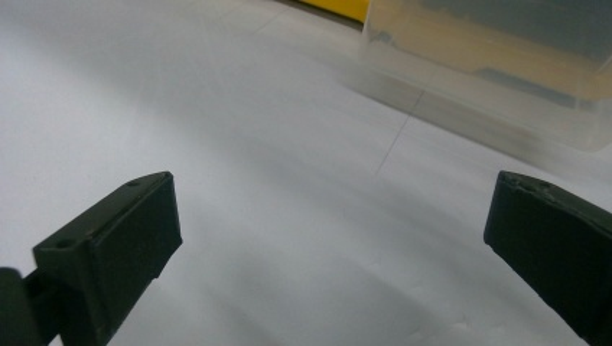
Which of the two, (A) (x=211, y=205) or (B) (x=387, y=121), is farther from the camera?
(B) (x=387, y=121)

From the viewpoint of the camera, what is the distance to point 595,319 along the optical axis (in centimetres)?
6.2

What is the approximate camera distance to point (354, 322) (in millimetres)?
110

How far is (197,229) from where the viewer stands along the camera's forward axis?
12.6 cm

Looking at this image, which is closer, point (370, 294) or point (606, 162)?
point (370, 294)

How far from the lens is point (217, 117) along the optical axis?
16.4cm

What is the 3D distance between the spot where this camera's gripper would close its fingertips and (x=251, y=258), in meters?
0.04

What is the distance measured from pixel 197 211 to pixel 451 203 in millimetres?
112

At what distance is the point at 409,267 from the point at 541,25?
6.12 inches

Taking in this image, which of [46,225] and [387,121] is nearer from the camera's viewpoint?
[46,225]

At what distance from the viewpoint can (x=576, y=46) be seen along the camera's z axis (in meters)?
0.17

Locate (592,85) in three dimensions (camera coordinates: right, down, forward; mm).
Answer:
(158, -48, 171)

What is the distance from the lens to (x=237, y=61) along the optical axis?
19.4 centimetres

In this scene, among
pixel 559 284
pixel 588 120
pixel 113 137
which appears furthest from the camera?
pixel 588 120

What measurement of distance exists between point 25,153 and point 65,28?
10.8 cm

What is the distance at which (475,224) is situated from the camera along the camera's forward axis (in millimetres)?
136

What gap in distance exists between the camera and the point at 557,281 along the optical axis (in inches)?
2.72

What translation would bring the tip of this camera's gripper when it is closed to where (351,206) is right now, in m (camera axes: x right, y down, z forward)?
(0.011, 0.008, 0.025)

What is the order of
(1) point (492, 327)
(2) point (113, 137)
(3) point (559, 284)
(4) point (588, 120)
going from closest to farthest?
(3) point (559, 284) < (1) point (492, 327) < (2) point (113, 137) < (4) point (588, 120)

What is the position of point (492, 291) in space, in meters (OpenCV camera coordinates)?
(0.072, 0.046, 0.119)

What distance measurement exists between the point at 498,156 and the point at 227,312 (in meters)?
0.15

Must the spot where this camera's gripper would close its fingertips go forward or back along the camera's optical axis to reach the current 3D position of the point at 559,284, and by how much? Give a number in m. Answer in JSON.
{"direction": "back", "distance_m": 0.044}

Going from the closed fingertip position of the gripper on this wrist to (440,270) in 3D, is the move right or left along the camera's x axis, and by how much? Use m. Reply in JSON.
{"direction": "right", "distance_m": 0.045}

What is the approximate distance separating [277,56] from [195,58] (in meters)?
0.05

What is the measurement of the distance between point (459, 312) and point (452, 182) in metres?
0.06

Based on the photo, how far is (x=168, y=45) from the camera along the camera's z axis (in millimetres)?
199

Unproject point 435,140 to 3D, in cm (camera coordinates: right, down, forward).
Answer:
(6.8, -1.7, 16.5)
